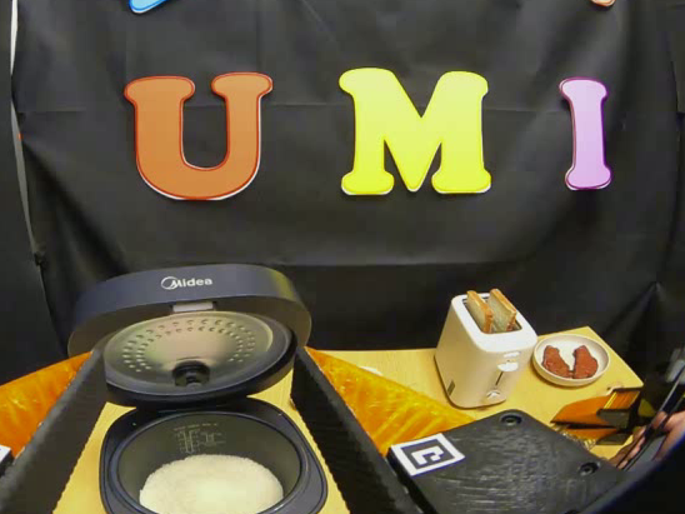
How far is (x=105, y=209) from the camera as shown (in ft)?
2.45

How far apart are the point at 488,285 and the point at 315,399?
0.88 meters

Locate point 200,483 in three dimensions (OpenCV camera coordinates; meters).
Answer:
(-0.138, 0.327, 0.401)

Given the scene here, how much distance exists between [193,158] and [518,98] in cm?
76.5

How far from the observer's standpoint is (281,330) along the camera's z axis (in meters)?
0.36

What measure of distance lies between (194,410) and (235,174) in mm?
551

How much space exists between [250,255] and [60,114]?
556 millimetres

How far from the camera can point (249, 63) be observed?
2.338 feet

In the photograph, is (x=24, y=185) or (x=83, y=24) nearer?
(x=83, y=24)

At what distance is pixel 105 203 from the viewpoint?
742mm

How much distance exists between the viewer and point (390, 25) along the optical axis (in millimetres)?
727

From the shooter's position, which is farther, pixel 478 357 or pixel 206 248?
pixel 206 248

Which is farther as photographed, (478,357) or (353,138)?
(353,138)

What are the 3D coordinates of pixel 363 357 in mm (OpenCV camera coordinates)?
(52, 229, 795)

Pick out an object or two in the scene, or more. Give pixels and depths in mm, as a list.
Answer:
- rice cooker [208,430]: 427 mm

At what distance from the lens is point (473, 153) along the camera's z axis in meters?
0.84

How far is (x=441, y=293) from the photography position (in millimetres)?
920

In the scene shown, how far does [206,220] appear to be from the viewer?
80.9 centimetres
